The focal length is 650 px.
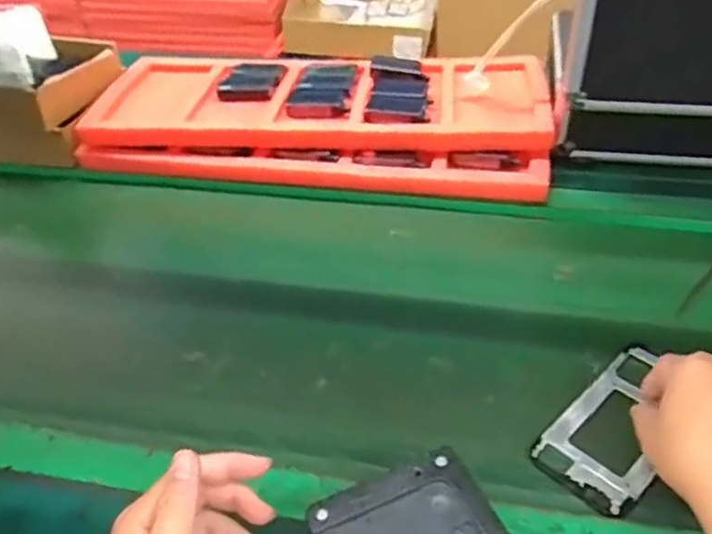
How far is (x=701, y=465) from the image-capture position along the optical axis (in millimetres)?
380

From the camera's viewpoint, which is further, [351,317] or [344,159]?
[344,159]

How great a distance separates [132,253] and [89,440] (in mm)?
343

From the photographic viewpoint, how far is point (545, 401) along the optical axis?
20.16 inches

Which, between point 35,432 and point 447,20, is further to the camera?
point 447,20

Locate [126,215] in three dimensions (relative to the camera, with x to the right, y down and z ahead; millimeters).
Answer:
(-286, -65, 821)

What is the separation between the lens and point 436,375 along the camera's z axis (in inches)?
21.42

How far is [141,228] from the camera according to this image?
0.813 metres

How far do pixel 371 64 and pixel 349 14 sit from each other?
120.1 cm

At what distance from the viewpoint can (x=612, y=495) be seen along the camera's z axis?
1.465ft

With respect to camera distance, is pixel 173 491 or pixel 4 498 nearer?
pixel 173 491

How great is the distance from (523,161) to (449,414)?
1.108ft

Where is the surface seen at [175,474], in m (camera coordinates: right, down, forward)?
(-0.098, 0.113, 0.358)

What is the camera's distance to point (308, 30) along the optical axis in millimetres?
1783

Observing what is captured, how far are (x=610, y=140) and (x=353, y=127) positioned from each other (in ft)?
0.969

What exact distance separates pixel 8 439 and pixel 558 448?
41.5cm

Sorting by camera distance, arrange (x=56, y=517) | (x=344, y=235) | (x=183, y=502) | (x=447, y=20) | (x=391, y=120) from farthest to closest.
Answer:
(x=447, y=20) → (x=391, y=120) → (x=344, y=235) → (x=56, y=517) → (x=183, y=502)

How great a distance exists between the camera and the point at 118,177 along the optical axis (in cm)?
82.0

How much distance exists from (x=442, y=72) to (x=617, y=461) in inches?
21.82

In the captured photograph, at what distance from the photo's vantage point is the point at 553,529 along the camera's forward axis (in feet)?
1.381

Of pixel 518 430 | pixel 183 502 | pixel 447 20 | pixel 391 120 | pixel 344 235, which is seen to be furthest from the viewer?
pixel 447 20

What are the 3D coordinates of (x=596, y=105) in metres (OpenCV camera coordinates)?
(0.252, -0.170, 0.682)

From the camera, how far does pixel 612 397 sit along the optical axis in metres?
0.511
